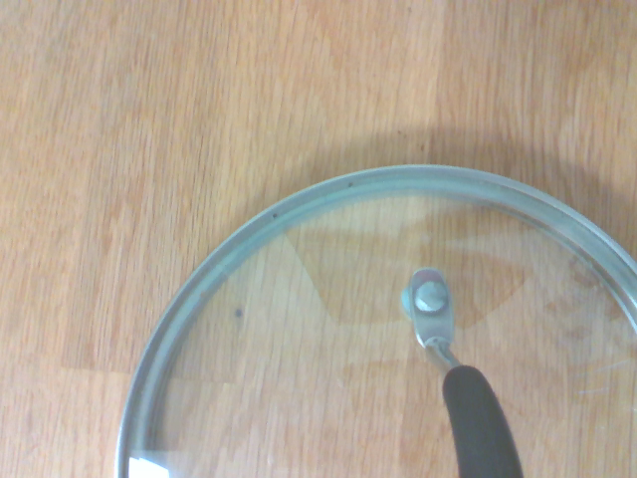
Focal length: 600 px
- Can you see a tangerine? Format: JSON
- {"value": false}
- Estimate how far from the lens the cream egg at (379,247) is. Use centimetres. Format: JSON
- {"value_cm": null}
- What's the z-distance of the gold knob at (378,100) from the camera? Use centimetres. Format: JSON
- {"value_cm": null}
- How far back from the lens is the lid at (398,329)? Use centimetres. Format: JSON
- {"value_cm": 18.0}
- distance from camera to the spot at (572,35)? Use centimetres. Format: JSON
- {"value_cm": 18.9}
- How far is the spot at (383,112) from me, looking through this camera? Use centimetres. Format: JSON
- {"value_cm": 18.6}
